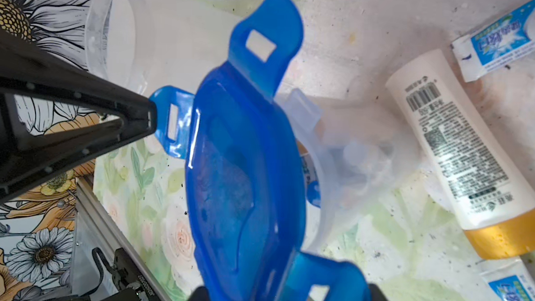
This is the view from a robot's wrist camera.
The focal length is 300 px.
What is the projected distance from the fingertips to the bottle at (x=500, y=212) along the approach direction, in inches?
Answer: Something like 2.8 in.
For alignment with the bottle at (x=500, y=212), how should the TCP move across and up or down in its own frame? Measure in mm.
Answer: Move 121 mm to the right and 29 mm down.
